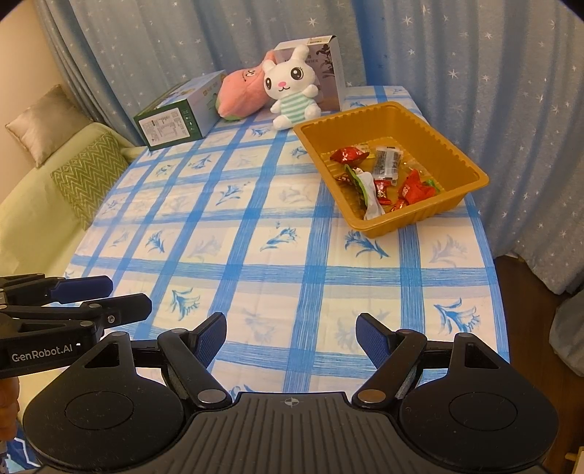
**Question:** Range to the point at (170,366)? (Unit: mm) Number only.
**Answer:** 70

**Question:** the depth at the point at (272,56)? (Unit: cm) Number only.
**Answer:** 53.7

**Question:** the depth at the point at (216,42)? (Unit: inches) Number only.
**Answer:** 30.1

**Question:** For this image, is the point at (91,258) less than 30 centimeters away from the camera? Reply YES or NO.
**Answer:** NO

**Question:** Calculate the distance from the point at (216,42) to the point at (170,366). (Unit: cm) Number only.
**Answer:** 109.3

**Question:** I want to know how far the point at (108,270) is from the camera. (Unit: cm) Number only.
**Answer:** 44.4

